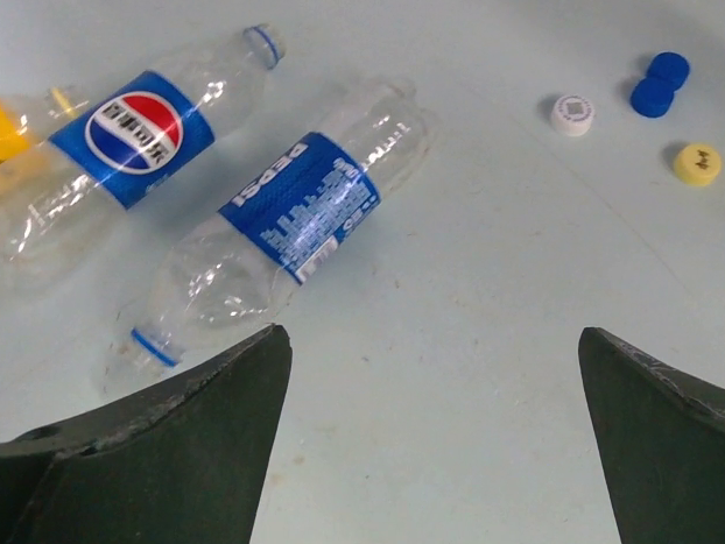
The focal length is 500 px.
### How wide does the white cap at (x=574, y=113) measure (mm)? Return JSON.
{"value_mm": 29}

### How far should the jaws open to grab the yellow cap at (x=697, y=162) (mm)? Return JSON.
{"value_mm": 33}

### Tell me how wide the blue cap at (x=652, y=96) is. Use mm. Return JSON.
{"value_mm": 29}

